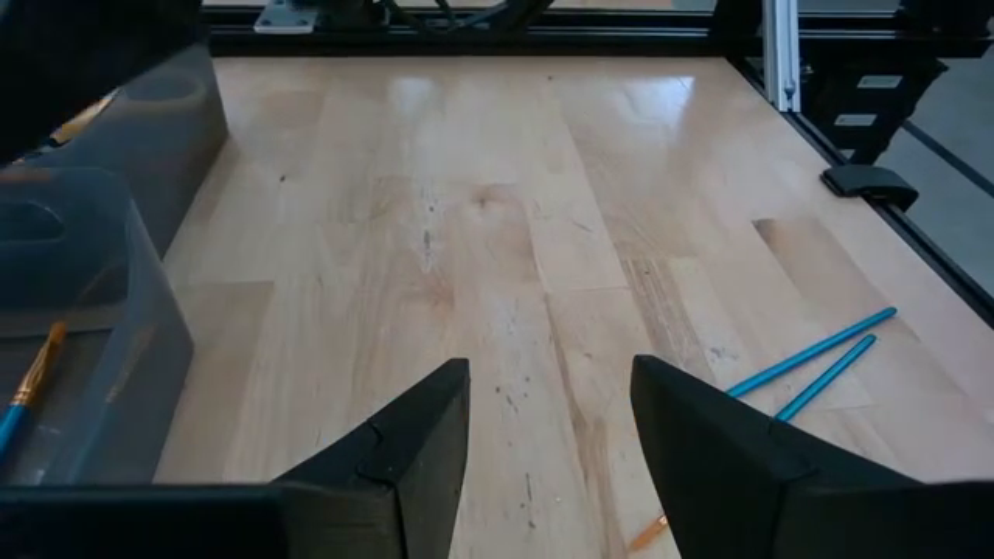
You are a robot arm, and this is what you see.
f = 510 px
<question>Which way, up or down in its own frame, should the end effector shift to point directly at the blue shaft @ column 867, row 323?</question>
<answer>down</answer>
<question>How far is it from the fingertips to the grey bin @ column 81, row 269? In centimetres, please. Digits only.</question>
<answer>21.9</answer>
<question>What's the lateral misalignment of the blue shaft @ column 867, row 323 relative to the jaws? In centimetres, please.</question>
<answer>17.8 right</answer>
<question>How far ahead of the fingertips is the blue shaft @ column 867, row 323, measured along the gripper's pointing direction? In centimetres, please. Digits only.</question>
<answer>13.8</answer>
